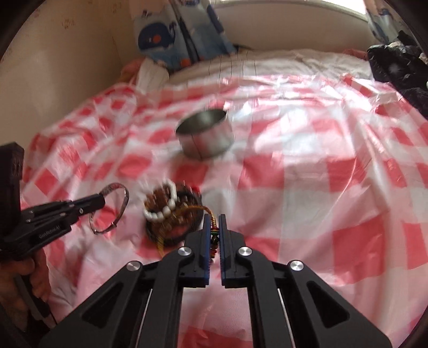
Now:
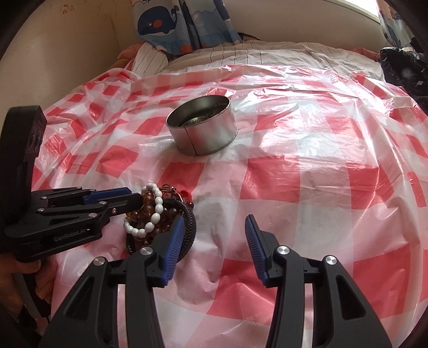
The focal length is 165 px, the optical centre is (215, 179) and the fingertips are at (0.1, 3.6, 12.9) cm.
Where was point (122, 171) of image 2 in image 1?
[139, 174]
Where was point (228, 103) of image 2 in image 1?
[226, 116]
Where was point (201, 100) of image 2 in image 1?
[203, 114]
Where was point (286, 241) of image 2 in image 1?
[274, 219]
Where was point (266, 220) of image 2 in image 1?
[258, 205]
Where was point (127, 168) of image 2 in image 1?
[143, 172]
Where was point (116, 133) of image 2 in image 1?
[129, 144]
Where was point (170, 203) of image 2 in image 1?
[182, 193]
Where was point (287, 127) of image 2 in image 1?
[276, 131]
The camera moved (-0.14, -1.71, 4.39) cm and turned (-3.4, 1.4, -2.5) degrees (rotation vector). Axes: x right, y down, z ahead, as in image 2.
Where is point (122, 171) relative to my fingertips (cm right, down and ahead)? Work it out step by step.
In image 1: (139, 174)
Lens distortion: too large to triangulate
Depth by eye ≈ 21.2 cm
Right of the camera ≈ -13.3 cm
Down from the camera ≈ -1.2 cm
Offset = (right, down, depth) - fingertips = (-13.3, -1.2, 21.2) - (0.1, 3.6, 12.9) = (-13.4, -4.8, 8.3) cm
Between the fingers? no
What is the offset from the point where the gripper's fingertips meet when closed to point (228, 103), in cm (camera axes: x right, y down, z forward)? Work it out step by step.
In image 1: (226, 116)
Lens distortion: small
With the camera's turn undone = (226, 116) rotated by (3.4, -1.4, 2.5) degrees = (225, 105)
Shift in x = 225 - 228 = -3 px, too small to triangulate
Depth by eye ≈ 20.6 cm
Right of the camera ≈ 1.9 cm
Down from the camera ≈ -10.2 cm
Offset = (right, down, depth) - fingertips = (1.9, -10.2, 20.6) - (0.1, 3.6, 12.9) = (1.8, -13.8, 7.7) cm
Between the fingers? no
